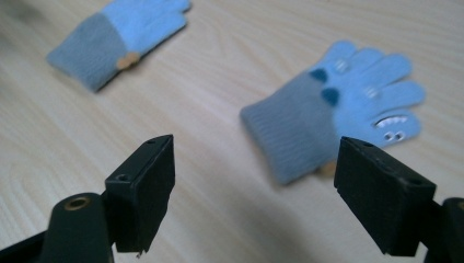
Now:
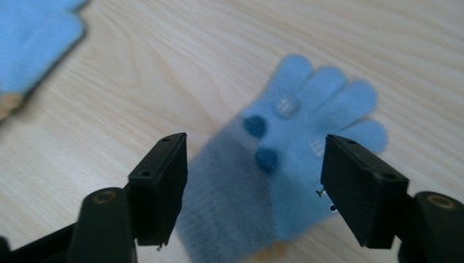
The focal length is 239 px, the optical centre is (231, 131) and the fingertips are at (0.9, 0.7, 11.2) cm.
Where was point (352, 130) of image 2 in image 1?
[396, 86]
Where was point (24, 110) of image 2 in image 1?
[135, 68]
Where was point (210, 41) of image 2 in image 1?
[277, 33]
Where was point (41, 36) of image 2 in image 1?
[158, 23]
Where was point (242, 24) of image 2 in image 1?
[300, 24]
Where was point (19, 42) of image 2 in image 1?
[143, 25]
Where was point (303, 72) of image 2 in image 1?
[350, 50]
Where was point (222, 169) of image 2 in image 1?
[294, 104]
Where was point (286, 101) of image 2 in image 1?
[340, 61]
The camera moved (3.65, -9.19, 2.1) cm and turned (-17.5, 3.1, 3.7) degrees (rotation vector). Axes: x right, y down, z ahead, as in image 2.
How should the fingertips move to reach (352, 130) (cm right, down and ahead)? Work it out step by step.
Match in image 1: (396, 86)
Lens distortion: small
With the camera's turn undone = (396, 86) rotated by (17.5, -3.1, -3.7) degrees = (390, -5)
Disparity in y = -5 - 130 = -135 px
Pixels from centre = -5 - 131 = -136 px
Depth = (focal length * move down - pixels from centre * move ahead) / disparity = (239 * (-9.19) - (-136) * 2.1) / (-135) = (-2196.41 - (-285.6)) / (-135) = -1910.81 / (-135) = 14.2 cm
Right of the camera = (x - centre x) * depth / focal length = (352 - 231) * 14.2 / 239 = 7.2 cm
Down from the camera = (y - centre y) * depth / focal length = (130 - 131) * 14.2 / 239 = -0.1 cm
Offset = (right, down, depth) - fingertips = (7.2, -0.1, 14.2) - (0.9, 0.7, 11.2) = (6.3, -0.8, 3.0) cm
If I closed now, would that point be between the fingertips? no
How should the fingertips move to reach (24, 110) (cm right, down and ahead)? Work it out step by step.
Match in image 1: (135, 68)
Lens distortion: small
With the camera's turn undone = (135, 68) rotated by (17.5, -3.1, -3.7) degrees = (97, -15)
Disparity in y = -15 - 110 = -125 px
Pixels from centre = -15 - 131 = -146 px
Depth = (focal length * move down - pixels from centre * move ahead) / disparity = (239 * (-9.19) - (-146) * 2.1) / (-125) = (-2196.41 - (-306.6)) / (-125) = -1889.81 / (-125) = 15.1 cm
Right of the camera = (x - centre x) * depth / focal length = (24 - 231) * 15.1 / 239 = -13.1 cm
Down from the camera = (y - centre y) * depth / focal length = (110 - 131) * 15.1 / 239 = -1.3 cm
Offset = (right, down, depth) - fingertips = (-13.1, -1.3, 15.1) - (0.9, 0.7, 11.2) = (-14.0, -2.0, 3.9) cm
If I closed now, would that point be between the fingertips? no
